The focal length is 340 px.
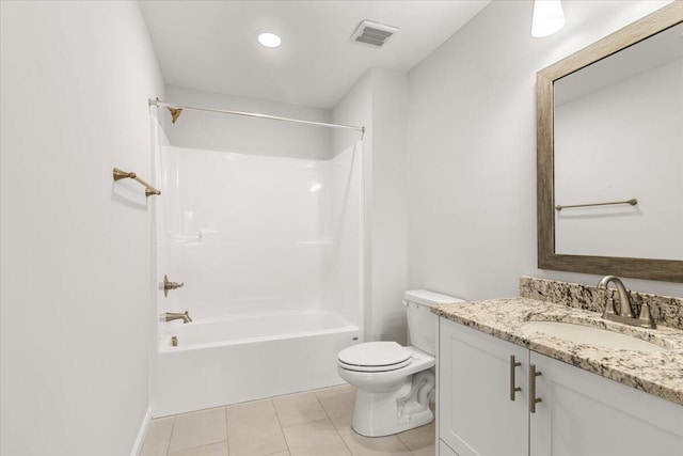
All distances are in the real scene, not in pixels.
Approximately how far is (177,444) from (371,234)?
1.78 meters

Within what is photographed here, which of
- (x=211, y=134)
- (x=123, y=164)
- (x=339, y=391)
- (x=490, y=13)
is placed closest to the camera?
(x=123, y=164)

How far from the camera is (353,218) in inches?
116

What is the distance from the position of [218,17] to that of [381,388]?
2.37m

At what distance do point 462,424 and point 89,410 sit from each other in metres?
1.34

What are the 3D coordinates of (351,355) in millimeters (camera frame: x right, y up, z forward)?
(60, -754, 2047)

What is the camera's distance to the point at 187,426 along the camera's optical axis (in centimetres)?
208

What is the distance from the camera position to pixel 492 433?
1183 mm

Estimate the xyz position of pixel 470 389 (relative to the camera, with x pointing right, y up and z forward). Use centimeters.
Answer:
(48, -60, 129)

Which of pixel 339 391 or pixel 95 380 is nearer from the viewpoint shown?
pixel 95 380

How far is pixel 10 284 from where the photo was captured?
75 cm

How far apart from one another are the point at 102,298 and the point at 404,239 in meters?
2.02

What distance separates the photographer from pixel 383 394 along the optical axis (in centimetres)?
202

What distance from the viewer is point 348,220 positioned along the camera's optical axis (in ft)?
10.1

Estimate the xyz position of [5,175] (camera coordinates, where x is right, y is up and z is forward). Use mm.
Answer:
(-722, 113, 742)

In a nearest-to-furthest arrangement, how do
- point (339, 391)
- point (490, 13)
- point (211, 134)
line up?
point (490, 13) → point (339, 391) → point (211, 134)

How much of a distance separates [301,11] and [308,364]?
2330 millimetres

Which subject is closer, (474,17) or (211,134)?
(474,17)

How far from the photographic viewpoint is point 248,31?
87.7 inches

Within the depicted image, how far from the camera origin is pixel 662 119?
1200 mm

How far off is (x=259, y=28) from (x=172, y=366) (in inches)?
88.4

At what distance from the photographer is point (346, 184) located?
313 centimetres

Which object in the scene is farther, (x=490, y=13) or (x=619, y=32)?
(x=490, y=13)
